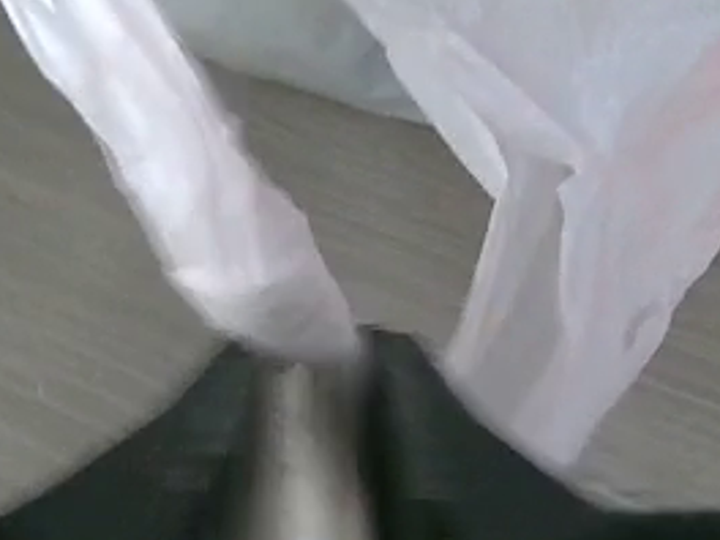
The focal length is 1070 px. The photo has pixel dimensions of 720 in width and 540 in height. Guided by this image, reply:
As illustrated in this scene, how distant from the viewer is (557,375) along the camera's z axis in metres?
0.20

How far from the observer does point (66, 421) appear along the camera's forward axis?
1.235 feet

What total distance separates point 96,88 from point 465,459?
5.8cm

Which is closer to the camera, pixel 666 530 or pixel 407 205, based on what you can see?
pixel 666 530

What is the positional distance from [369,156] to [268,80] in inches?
1.79

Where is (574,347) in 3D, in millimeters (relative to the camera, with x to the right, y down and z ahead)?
(40, 14, 201)

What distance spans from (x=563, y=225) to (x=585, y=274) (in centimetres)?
1.1

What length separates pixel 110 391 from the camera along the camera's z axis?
375 mm

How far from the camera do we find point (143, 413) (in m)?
0.37

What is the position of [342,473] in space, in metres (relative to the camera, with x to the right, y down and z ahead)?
(-0.002, 0.026, 0.139)

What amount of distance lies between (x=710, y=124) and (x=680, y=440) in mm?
150

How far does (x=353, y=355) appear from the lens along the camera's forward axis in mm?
133

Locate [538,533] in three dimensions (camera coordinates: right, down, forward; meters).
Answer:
(0.013, 0.019, 0.079)

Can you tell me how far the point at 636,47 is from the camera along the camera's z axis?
0.22 metres

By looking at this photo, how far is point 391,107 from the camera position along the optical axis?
366 mm

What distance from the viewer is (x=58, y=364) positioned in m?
0.38

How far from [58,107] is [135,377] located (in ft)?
0.34

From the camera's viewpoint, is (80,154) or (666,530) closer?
(666,530)

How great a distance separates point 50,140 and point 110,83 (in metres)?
0.28

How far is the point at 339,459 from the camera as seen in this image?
0.452 ft
